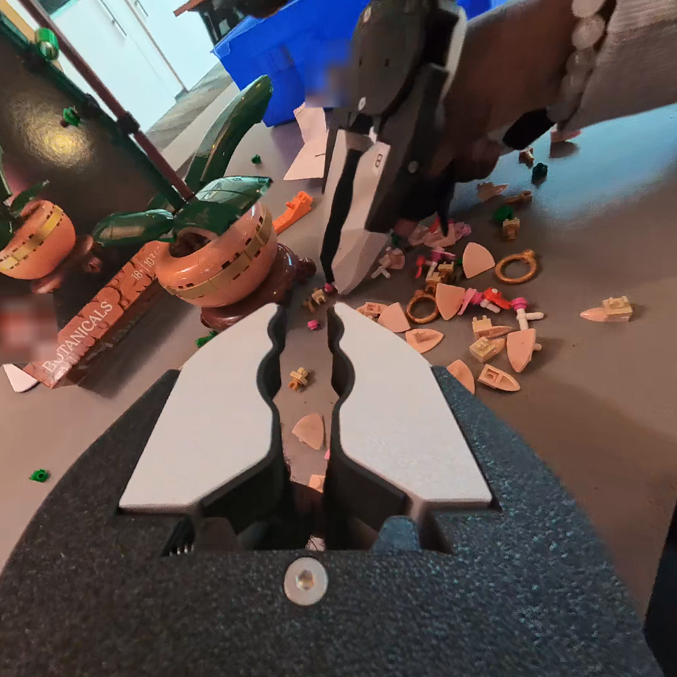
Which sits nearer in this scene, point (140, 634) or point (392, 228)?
point (140, 634)

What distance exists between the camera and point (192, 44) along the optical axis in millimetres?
4242

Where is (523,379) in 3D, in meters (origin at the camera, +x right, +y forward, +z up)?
(0.079, 0.165, -0.017)

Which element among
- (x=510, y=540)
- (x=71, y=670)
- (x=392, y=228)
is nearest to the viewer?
(x=71, y=670)

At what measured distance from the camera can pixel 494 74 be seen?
0.17 metres

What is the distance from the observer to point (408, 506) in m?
0.07

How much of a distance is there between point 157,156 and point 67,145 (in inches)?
5.77

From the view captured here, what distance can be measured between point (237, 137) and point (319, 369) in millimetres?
144

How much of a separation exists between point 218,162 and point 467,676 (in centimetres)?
22.8

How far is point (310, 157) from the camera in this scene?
0.33m

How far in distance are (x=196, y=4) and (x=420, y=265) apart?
270.1 centimetres

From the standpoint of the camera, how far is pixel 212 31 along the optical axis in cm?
237.1

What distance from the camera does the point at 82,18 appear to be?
338.7cm

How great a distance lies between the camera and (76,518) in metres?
0.06

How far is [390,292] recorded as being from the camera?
225mm

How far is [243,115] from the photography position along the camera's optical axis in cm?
20.2

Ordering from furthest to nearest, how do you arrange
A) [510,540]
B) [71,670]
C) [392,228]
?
[392,228] > [510,540] > [71,670]

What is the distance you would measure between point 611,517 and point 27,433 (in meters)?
0.40

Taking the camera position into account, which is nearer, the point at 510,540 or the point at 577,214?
the point at 510,540

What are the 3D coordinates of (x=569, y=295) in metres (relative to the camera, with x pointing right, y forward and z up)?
(0.107, 0.179, 0.021)

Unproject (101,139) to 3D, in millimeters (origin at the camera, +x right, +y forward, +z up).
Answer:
(-189, 265, 159)

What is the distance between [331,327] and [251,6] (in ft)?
0.43
